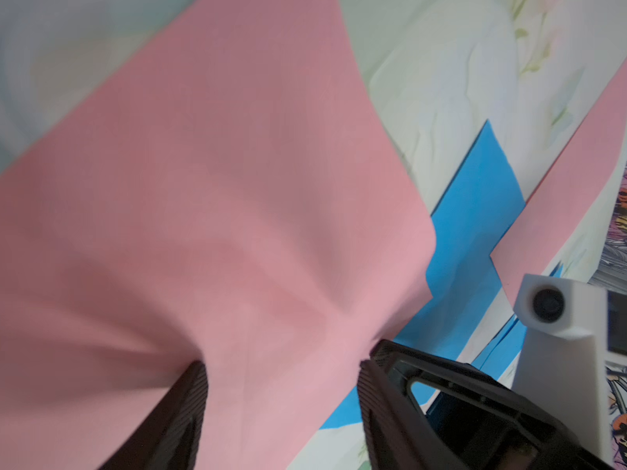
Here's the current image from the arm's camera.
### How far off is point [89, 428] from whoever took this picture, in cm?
8.0

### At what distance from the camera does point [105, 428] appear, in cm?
8.4

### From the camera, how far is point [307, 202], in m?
0.089

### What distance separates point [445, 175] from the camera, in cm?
13.0

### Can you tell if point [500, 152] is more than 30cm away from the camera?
Nope

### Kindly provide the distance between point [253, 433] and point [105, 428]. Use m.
0.075

